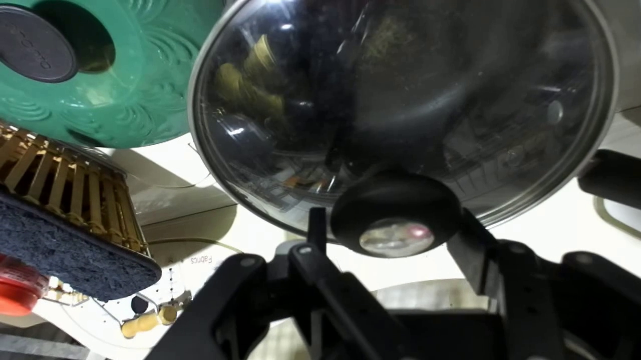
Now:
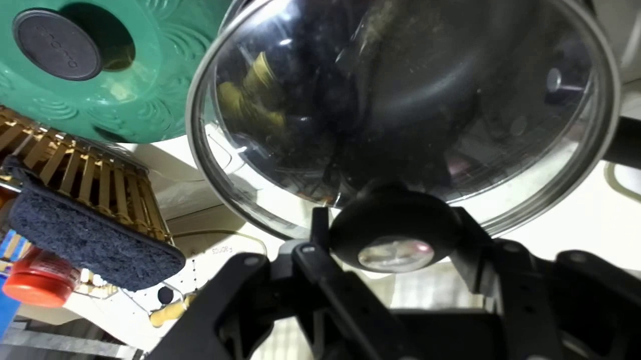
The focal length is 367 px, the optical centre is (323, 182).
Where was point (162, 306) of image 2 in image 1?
[135, 315]
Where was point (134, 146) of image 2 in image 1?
[111, 150]
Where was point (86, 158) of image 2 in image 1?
[59, 160]
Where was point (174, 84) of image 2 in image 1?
[156, 90]
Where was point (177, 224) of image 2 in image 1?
[155, 230]
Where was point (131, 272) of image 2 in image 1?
[103, 283]
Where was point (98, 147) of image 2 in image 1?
[73, 148]
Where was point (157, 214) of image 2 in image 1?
[133, 221]
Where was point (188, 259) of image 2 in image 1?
[165, 268]
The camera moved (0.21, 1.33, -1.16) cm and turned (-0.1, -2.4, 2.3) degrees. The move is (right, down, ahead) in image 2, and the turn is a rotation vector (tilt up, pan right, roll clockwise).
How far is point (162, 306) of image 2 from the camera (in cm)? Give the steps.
In image 1: (135, 315)
Lens distortion: small
Corrected for the turn = (135, 315) rotated by (0.1, 2.4, -2.3) degrees = (159, 319)
Shift in y = 319 - 306 = 13 px
Pixels from centre = 319 - 182 = 137 px
Depth = (focal length * move down - pixels from centre * move ahead) / shift = (367 * 1.33 - 137 * (-1.16)) / 13 = (488.11 - (-158.92)) / 13 = 647.03 / 13 = 49.8 cm
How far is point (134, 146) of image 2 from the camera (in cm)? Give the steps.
In image 1: (111, 150)
Lens distortion: small
Corrected for the turn = (111, 150) rotated by (0.1, 2.4, -2.3) degrees = (130, 158)
Shift in y = 158 - 146 = 12 px
Pixels from centre = 158 - 182 = -24 px
Depth = (focal length * move down - pixels from centre * move ahead) / shift = (367 * 1.33 - (-24) * (-1.16)) / 12 = (488.11 - 27.84) / 12 = 460.27 / 12 = 38.4 cm
